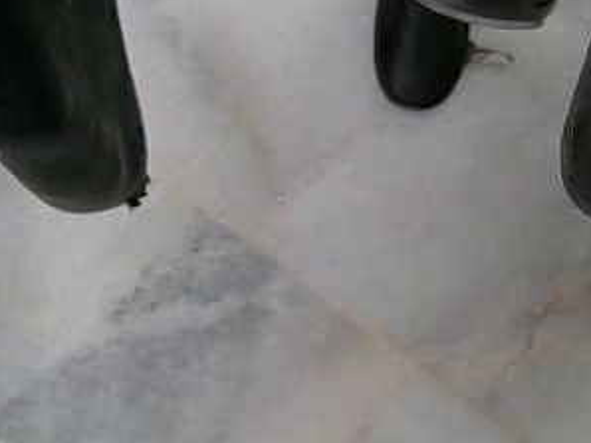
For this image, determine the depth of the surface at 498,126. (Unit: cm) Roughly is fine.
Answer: 61 cm
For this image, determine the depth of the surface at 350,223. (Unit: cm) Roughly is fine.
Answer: 62 cm
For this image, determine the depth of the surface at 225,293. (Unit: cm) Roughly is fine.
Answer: 62 cm
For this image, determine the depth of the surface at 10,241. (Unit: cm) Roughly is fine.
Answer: 63 cm
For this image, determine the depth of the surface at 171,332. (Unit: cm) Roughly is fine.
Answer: 62 cm
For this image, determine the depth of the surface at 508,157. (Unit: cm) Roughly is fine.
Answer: 61 cm
